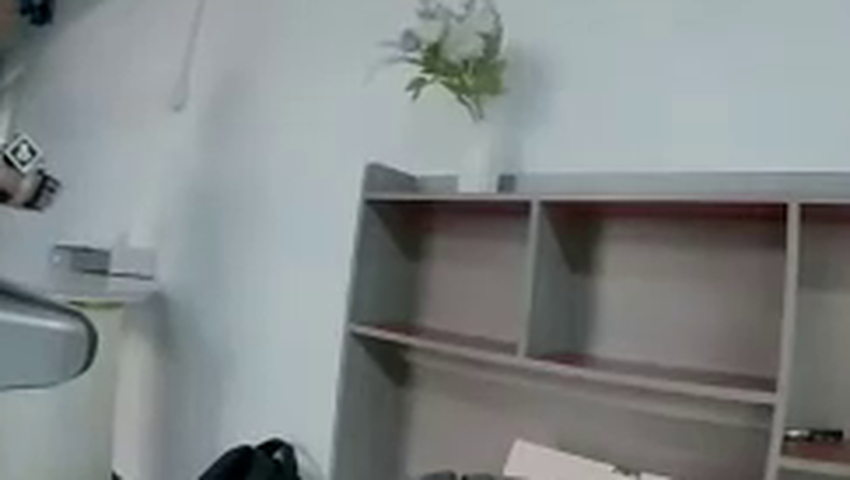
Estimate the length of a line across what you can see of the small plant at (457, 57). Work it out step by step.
True size ≈ 18.8 cm
Edge pixels: (386, 57), (505, 57)
Apparent size = 505 − 386 = 119 px
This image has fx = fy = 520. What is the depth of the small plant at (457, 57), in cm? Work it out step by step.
Distance = focal length × true size / apparent size = 520 × 18.8 / 119 = 82.2 cm
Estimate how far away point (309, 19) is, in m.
1.278
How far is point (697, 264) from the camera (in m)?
0.698
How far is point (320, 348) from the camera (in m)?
1.050
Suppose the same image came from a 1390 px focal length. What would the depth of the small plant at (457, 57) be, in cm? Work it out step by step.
Distance = focal length × true size / apparent size = 1390 × 18.8 / 119 = 219.6 cm
